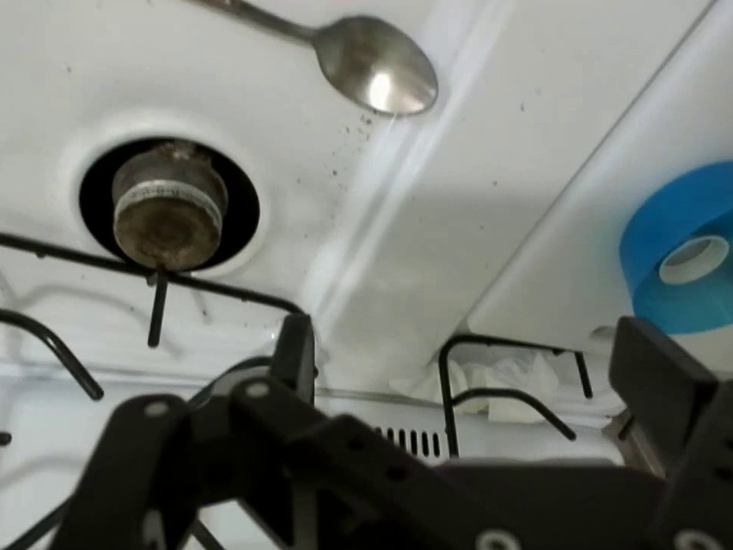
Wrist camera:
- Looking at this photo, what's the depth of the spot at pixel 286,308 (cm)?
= 40.3
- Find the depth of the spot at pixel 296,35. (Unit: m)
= 0.269
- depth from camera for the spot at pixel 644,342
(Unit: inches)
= 5.6
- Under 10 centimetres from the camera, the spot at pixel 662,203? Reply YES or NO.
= NO.
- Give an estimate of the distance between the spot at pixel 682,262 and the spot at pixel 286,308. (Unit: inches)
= 10.7
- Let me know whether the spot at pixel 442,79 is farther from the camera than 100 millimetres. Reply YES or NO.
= YES.
